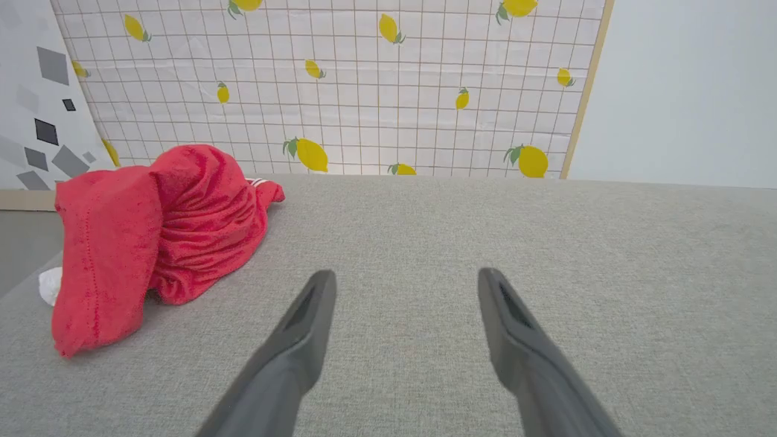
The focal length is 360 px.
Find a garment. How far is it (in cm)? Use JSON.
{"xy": [166, 218], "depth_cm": 25.2}
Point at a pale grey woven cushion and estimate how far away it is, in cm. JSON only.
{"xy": [692, 287], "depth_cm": 27.6}
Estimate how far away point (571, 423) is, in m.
0.06
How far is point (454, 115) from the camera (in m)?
0.90
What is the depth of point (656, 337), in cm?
23.6
